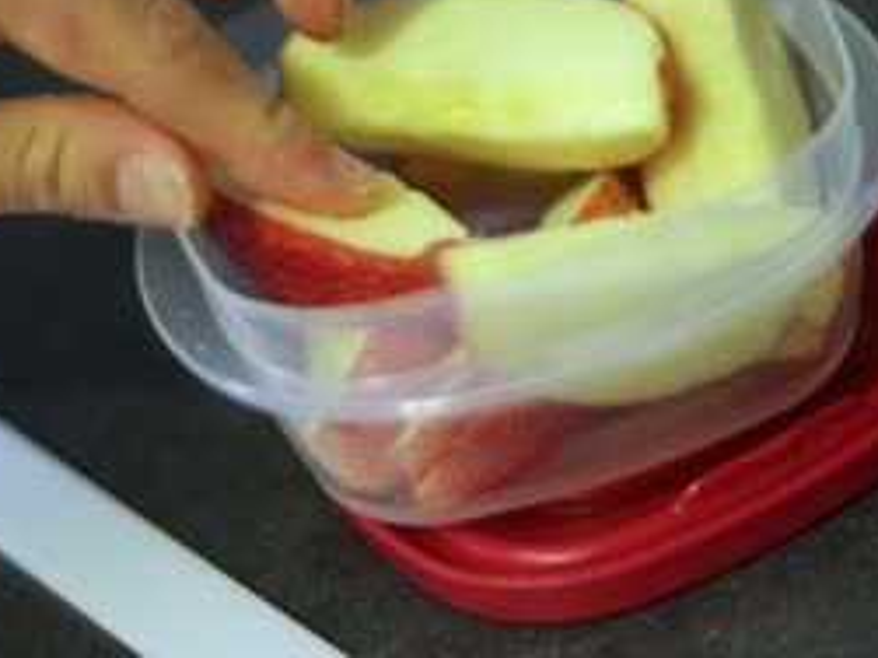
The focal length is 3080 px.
Query: How far off is pixel <858, 491> from whoever took this picture, in millimeters? Reply in plain English.
Result: Close to 600 millimetres.
Query: What distance is the clear plastic container located at <571, 316> from the camera at, in millimeters? Reply in plain English.
Result: It's roughly 557 millimetres from the lens.
Query: What's the camera depth reading for the cut apple piece located at <627, 299>, in millimeters? Reply in plain English.
Result: 559 millimetres or so.
Query: Give me the range from the camera to the red plastic lid located at <750, 467>. Use millimeters. Reply in plain English.
Result: Looks like 591 millimetres.
Query: Could you estimate how far the apple slice located at <487, 78> is from the camera, in millimeters? Reply in plain English.
Result: That's 597 millimetres.
Query: Tell me how far into the scene pixel <795, 369> sits, measured from the camera. Use millimeters. Reply in plain English.
Result: Estimated at 590 millimetres.
Query: How far would I have to move to get from the cut apple piece located at <627, 299> to the clear plastic container located at <571, 316> in a straight line, in millimeters? Reply in plain English.
Result: About 11 millimetres, straight-line.
Query: Estimate depth: pixel <390, 61>. Use millimeters. Reply in plain English.
Result: 609 millimetres, roughly.
